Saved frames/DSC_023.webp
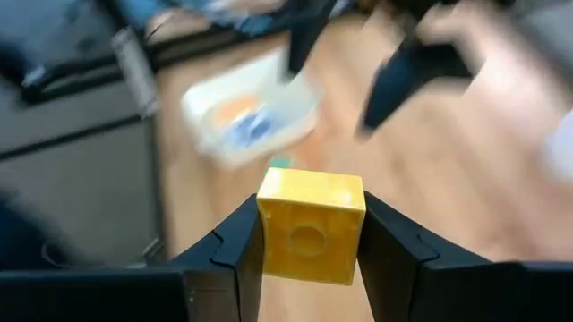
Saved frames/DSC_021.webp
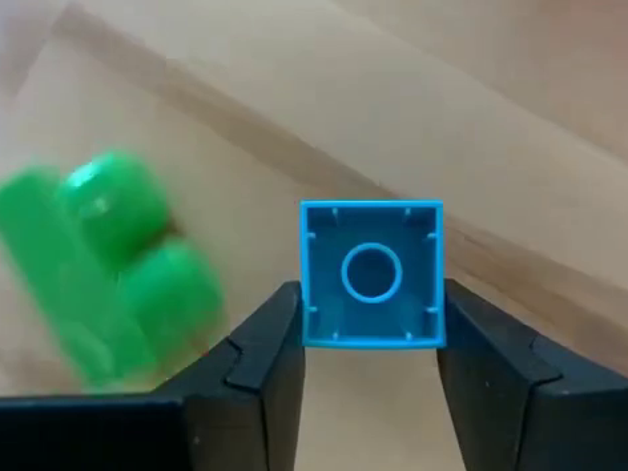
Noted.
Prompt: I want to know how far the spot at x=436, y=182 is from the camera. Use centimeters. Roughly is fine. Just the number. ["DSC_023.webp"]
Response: 46

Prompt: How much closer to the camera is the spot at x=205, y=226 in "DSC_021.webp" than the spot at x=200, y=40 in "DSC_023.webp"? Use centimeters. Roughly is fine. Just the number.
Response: 50

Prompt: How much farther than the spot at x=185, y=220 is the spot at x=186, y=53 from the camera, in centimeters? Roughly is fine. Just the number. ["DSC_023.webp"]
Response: 17

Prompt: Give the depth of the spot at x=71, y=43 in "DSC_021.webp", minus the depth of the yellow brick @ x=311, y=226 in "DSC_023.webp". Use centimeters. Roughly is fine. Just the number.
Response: 6

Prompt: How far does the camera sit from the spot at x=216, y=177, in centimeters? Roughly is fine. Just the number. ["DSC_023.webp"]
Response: 50

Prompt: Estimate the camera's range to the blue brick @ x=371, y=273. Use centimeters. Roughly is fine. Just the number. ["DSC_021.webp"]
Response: 10

